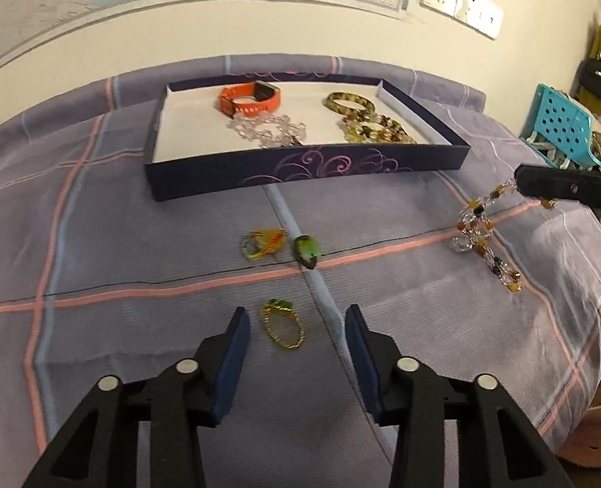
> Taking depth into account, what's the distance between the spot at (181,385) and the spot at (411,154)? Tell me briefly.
approx 23.2 centimeters
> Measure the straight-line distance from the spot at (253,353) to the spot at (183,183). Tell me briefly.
It's about 12.0 centimeters.
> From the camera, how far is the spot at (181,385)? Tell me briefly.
That's 6.5 centimeters.
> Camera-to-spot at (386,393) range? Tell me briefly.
Close to 6.9 centimeters.
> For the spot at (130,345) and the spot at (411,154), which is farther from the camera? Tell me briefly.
The spot at (411,154) is more distant.
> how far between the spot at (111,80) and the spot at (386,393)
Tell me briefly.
43.6 centimeters
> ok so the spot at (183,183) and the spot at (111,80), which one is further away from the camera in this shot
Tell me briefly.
The spot at (111,80) is the more distant one.
